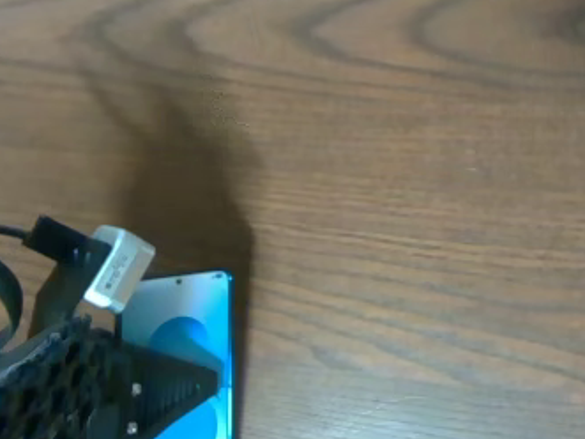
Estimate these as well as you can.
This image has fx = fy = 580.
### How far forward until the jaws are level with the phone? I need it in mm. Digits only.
211

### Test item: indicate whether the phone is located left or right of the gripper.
left

